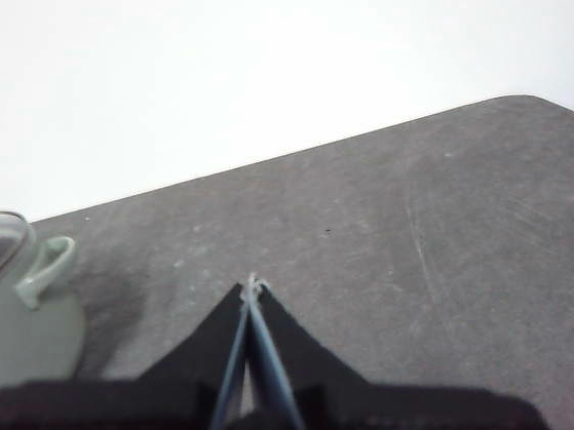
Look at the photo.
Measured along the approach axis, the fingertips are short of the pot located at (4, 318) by 7.5 inches.
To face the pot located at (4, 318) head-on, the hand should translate 7.4 inches left and 5.3 inches down.
